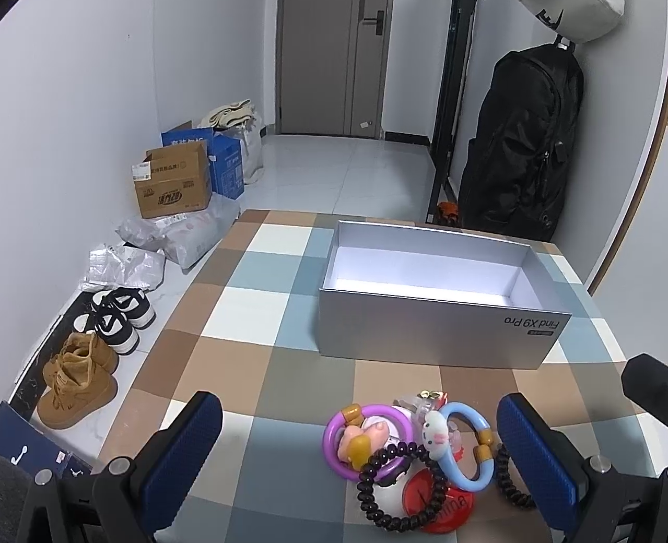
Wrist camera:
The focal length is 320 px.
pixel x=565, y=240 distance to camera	49 cm.
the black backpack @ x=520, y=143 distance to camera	45 cm.
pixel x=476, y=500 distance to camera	14 cm.
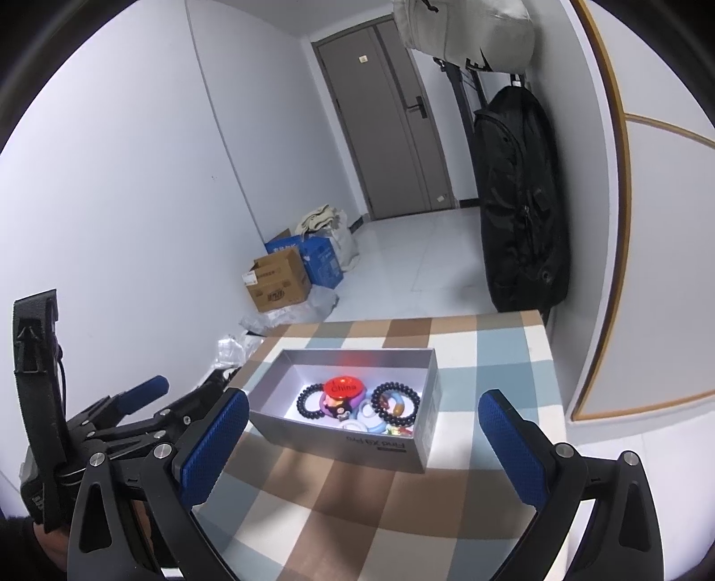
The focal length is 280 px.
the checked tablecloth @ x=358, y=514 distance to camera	18 cm.
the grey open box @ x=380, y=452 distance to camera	20 cm.
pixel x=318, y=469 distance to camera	23 cm.
